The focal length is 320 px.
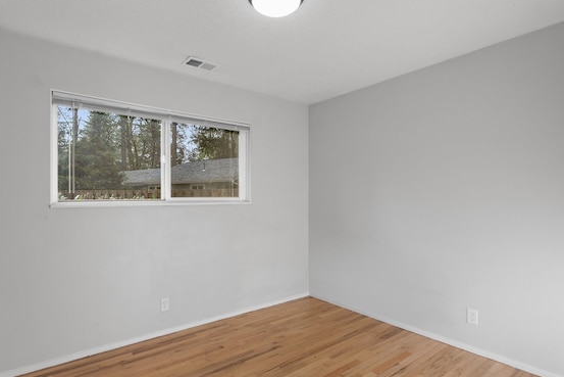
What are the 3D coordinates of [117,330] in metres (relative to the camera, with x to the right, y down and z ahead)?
(-1.42, 1.23, 2.69)

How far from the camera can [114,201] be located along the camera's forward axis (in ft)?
9.08

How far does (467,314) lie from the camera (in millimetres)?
2744

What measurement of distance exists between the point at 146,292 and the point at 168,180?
1.07 metres

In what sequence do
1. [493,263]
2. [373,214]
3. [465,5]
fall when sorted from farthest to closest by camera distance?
[373,214]
[493,263]
[465,5]

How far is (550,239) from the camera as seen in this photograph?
2.36m

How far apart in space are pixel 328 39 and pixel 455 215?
183cm

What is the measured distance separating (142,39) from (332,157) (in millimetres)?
2372

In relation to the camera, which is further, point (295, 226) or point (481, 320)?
point (295, 226)

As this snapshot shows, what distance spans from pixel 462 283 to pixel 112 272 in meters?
3.00

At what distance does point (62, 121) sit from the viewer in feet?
8.40

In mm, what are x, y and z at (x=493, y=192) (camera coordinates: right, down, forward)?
(1693, 35, 2634)

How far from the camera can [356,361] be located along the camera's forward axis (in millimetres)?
2527

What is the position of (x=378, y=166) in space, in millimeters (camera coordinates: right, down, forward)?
(1027, -236, 3449)

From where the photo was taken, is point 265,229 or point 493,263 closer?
point 493,263

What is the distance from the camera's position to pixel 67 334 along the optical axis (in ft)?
8.01

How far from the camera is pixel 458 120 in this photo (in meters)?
2.84

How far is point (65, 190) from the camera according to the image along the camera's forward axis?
101 inches

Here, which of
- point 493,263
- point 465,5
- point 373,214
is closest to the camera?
point 465,5

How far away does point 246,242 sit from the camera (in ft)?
11.7

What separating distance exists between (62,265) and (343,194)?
9.30 feet

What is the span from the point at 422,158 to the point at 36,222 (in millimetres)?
3320

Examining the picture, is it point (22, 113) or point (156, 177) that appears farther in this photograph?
point (156, 177)
